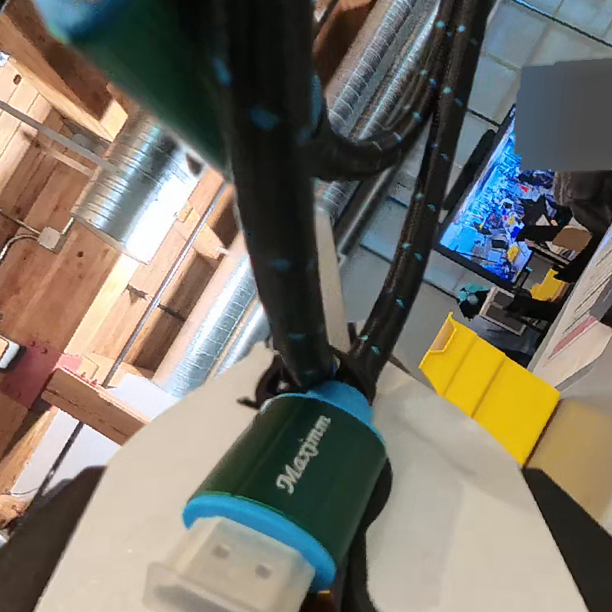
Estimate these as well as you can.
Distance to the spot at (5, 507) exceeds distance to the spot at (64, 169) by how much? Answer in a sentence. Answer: That's about 78 centimeters.
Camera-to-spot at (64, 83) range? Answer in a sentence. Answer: Its depth is about 271 centimeters.
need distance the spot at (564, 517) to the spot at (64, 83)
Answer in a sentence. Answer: I'd say 294 centimeters.
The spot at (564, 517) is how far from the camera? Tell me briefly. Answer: Maybe 8 centimeters.
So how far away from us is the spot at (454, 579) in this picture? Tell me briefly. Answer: Maybe 7 centimeters.
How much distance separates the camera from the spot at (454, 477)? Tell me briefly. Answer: About 9 centimeters from the camera.
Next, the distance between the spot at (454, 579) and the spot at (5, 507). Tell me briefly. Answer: roughly 488 centimeters
